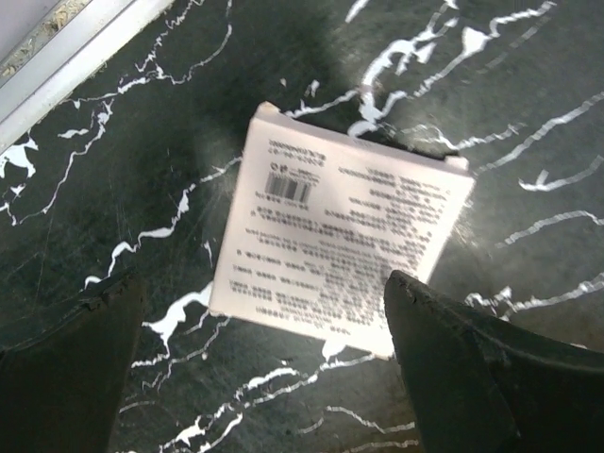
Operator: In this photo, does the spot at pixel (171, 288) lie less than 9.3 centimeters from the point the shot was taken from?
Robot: No.
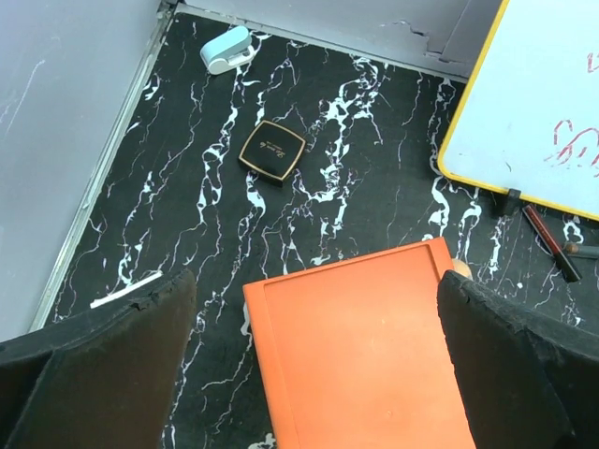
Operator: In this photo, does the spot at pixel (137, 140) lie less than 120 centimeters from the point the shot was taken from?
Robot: Yes.
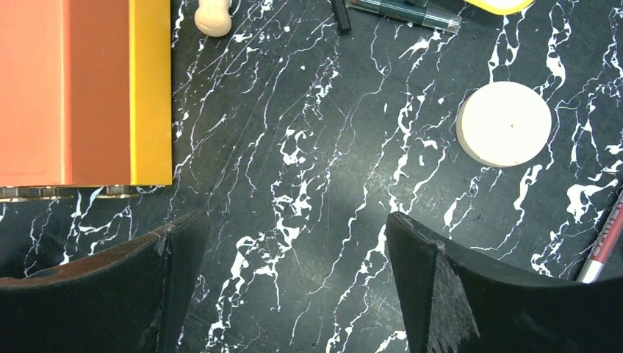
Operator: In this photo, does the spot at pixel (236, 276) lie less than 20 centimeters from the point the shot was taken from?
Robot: No.
